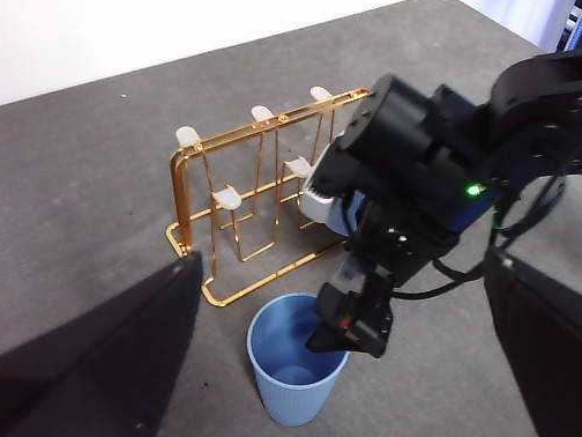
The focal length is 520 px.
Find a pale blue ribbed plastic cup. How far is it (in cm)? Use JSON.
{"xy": [303, 393], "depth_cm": 41.6}
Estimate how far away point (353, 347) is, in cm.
39.8
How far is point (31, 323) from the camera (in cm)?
52.2
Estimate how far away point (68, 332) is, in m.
0.090
